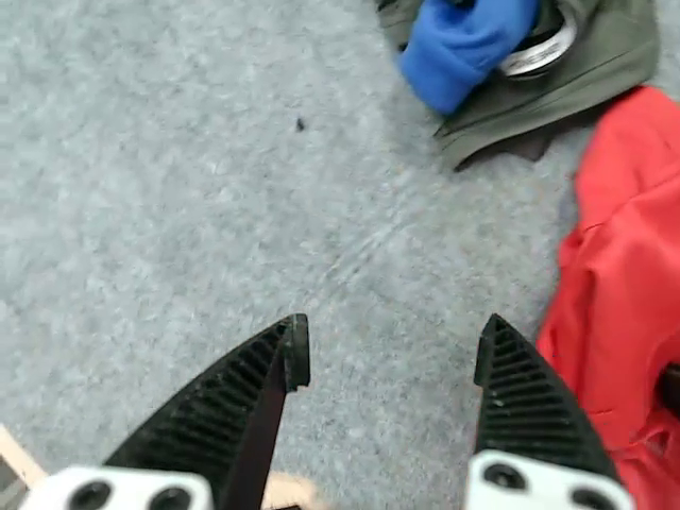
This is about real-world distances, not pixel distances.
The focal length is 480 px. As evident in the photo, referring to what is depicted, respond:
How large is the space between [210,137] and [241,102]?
0.02 meters

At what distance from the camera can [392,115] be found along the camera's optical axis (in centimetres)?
25.1

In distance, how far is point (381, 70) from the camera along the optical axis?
25.3 centimetres

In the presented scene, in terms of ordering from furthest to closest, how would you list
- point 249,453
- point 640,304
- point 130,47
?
1. point 130,47
2. point 640,304
3. point 249,453

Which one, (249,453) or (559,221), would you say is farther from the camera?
(559,221)

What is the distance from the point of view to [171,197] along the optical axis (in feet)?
0.82

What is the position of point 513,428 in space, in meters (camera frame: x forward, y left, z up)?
(0.088, -0.034, -0.033)

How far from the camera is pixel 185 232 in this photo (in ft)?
0.81

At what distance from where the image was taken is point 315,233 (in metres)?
0.25

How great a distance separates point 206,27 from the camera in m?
0.26

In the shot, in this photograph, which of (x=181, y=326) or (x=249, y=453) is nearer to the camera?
(x=249, y=453)

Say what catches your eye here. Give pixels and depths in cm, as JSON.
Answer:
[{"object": "blue shirt", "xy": [469, 44], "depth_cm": 20.3}, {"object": "red shirt", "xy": [627, 267], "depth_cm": 20.6}]

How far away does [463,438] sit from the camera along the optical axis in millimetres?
240

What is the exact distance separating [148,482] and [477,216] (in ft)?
0.69

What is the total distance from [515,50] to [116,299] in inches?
8.85

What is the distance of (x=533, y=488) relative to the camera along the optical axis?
0.234 ft

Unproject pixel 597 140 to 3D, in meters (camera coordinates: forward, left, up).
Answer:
(0.242, -0.135, 0.054)

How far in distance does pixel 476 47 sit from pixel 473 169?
0.06 m
